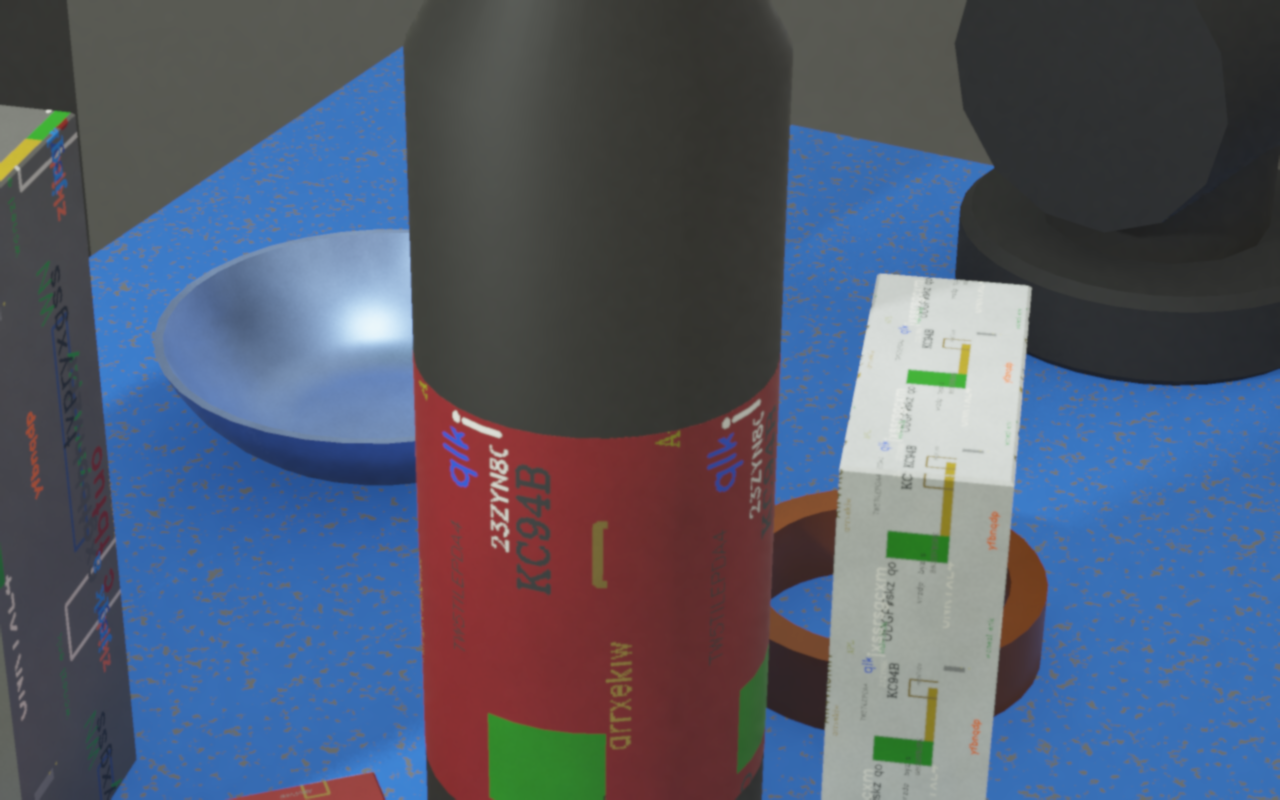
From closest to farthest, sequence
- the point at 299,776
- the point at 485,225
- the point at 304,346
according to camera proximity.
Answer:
the point at 485,225 < the point at 299,776 < the point at 304,346

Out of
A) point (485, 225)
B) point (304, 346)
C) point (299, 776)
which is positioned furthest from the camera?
point (304, 346)

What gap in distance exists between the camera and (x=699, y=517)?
0.647 metres

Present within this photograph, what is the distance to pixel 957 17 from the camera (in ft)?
11.867

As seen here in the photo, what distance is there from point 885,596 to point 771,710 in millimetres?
212

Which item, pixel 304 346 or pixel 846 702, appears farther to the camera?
pixel 304 346

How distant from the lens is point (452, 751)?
0.693m

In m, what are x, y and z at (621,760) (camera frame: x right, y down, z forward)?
(-0.004, 0.087, 0.673)

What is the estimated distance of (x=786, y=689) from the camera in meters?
0.794

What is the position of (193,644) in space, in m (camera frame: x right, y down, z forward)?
(-0.133, 0.073, 0.827)

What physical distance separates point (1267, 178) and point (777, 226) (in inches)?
15.64

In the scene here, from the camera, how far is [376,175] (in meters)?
1.116

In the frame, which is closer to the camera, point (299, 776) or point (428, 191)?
point (428, 191)

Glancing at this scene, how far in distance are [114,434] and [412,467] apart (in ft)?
0.405

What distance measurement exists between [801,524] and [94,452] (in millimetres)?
232

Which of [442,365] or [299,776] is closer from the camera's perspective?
[442,365]

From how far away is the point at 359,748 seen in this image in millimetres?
783

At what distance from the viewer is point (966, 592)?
59.2 centimetres

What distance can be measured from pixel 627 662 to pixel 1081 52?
36.3cm

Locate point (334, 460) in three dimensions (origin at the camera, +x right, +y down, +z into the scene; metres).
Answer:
(-0.095, 0.019, 0.864)

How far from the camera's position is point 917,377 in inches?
24.25

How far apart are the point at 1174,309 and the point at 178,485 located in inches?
13.47

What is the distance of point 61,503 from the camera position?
70.1 cm
